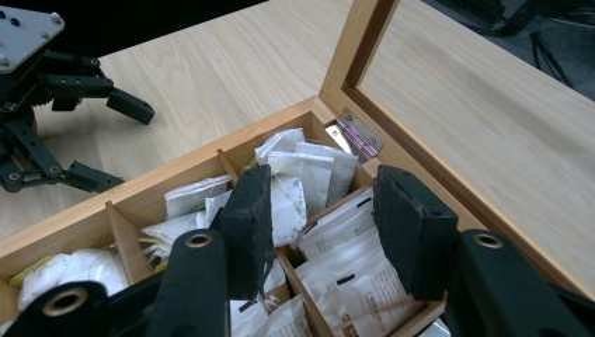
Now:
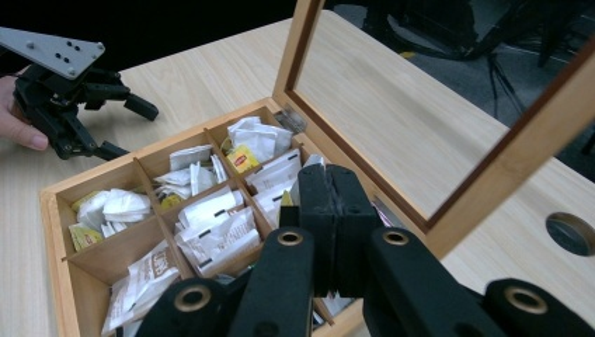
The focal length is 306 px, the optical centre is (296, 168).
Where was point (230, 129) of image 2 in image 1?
[260, 153]
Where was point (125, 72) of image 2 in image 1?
[113, 56]
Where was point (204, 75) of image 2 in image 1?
[214, 59]
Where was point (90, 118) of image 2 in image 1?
[64, 121]
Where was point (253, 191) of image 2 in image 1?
[299, 258]
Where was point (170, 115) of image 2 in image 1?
[170, 116]
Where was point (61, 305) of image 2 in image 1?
out of view
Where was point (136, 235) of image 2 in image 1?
out of view
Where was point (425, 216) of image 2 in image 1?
out of view
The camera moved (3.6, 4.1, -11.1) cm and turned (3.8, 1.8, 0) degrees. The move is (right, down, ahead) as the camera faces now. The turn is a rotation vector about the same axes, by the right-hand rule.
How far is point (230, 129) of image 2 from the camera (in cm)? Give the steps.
Same point in image 1: (260, 153)
Lens distortion: small
With the camera's turn undone = (260, 153) rotated by (-3.8, -1.8, 0) degrees = (250, 173)
Disparity in y = 173 − 129 = 44 px
Pixels from centre = 173 − 168 = 5 px
Depth = (focal length × move down − pixels from centre × move ahead) ÷ disparity = (306 × 4.1 − 5 × (-11.1)) ÷ 44 = (1254.6 − (-55.5)) ÷ 44 = 1310.1 ÷ 44 = 29.8 cm
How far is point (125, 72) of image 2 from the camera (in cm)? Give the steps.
Same point in image 1: (113, 56)
Lens distortion: small
With the camera's turn undone = (113, 56) rotated by (-3.8, -1.8, 0) degrees = (104, 77)
Disparity in x = 104 − 125 = -21 px
Pixels from centre = 104 − 296 = -192 px
Depth = (focal length × move right − pixels from centre × move ahead) ÷ disparity = (306 × 3.6 − (-192) × (-11.1)) ÷ (-21) = (1101.6 − 2131.2) ÷ (-21) = -1029.6 ÷ (-21) = 49.0 cm
